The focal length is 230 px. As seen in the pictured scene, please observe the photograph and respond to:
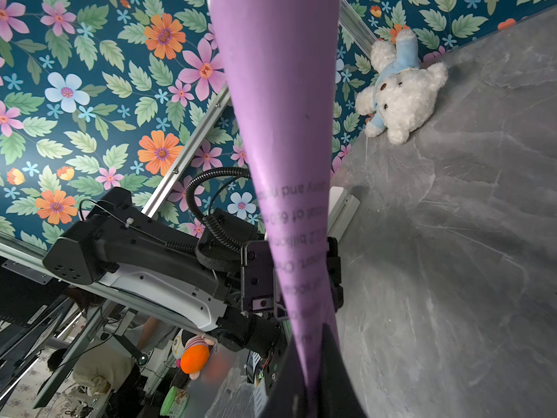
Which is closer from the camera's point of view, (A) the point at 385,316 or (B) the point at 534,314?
(B) the point at 534,314

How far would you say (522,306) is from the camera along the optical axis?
0.643ft

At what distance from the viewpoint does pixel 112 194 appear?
1.141 feet

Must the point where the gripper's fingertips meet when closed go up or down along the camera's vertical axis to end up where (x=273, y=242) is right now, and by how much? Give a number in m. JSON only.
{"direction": "up", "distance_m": 0.040}

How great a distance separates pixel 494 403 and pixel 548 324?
0.260 feet

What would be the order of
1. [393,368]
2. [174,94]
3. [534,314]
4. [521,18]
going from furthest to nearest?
[174,94] > [521,18] > [393,368] > [534,314]

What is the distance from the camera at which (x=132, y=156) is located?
679 mm

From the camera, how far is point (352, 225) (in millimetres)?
497

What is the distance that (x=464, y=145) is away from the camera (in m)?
0.34

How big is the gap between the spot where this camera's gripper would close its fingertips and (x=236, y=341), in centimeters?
43.3

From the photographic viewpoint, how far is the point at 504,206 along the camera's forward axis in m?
0.25

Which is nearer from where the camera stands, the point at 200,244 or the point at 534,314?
the point at 534,314

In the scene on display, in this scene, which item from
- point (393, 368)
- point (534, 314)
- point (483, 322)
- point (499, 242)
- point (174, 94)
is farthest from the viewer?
point (174, 94)

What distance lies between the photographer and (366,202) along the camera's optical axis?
1.618 feet

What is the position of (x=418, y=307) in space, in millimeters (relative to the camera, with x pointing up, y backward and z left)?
(-118, -283, -181)

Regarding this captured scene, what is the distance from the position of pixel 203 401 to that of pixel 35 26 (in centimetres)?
92.7

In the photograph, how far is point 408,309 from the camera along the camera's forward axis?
294 millimetres

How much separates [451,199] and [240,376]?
1.870 ft

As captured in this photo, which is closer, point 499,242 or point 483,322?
point 483,322

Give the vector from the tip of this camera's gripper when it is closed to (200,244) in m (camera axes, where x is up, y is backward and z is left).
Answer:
(0.009, -0.201, 0.104)

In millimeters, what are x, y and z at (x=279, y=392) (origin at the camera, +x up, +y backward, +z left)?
(-45, -63, -1)

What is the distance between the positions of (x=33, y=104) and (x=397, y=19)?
0.91m

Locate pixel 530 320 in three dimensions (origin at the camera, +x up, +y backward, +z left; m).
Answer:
(-0.094, -0.187, -0.227)

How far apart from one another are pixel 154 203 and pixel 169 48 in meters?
0.38

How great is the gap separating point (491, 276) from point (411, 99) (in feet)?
1.05

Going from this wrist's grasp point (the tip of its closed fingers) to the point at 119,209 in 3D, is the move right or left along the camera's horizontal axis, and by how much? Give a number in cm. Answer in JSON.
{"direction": "left", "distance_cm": 22.3}

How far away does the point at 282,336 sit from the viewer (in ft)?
1.64
